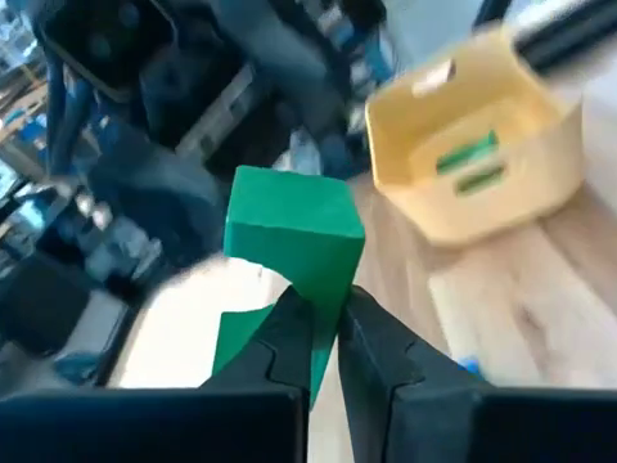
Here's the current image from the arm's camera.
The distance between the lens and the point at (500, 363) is 25.3 centimetres.
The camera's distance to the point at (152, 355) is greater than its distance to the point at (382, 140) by 7.4 centimetres.
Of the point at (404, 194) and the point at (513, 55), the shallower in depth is the point at (404, 194).
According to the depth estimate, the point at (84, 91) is 17.0 centimetres from the camera.
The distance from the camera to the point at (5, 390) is 303.5 centimetres.
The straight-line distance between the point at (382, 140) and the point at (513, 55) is 13.5 centimetres.
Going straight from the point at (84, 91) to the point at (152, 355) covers 39.2 centimetres.
